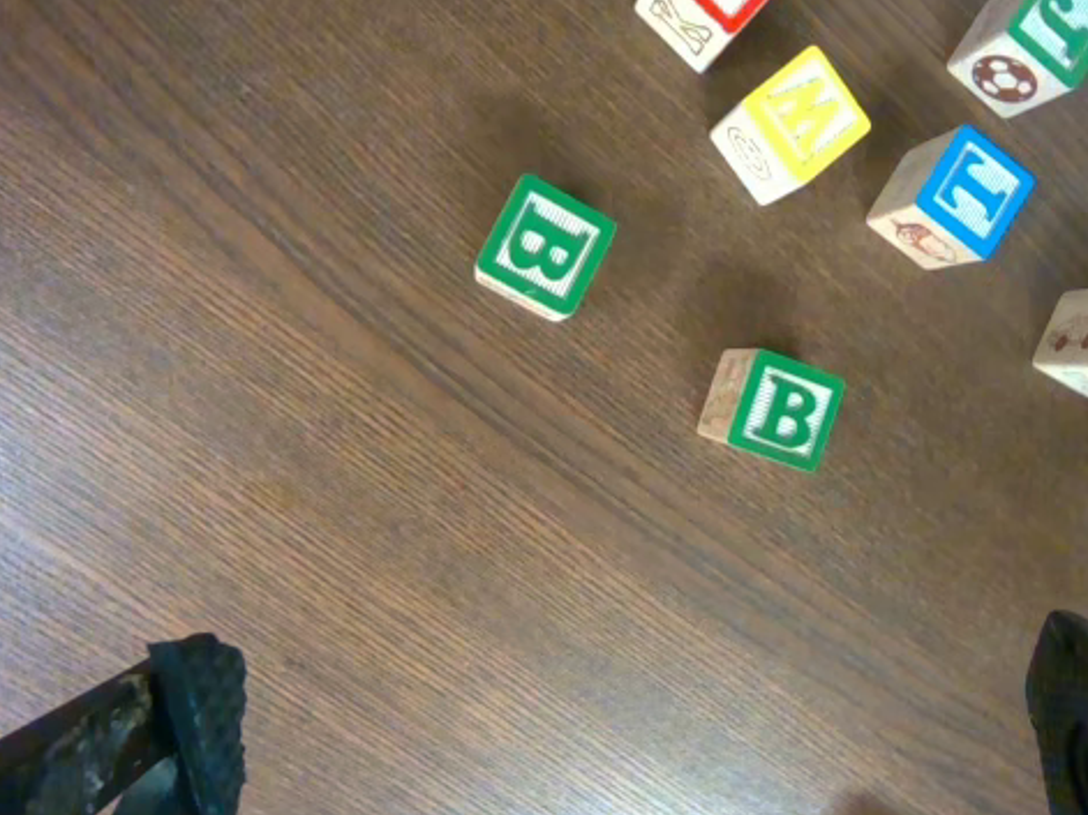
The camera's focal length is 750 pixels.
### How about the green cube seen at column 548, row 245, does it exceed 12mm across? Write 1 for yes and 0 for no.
1

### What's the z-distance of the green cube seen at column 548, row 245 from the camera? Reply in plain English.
The depth of the green cube seen at column 548, row 245 is 207mm.

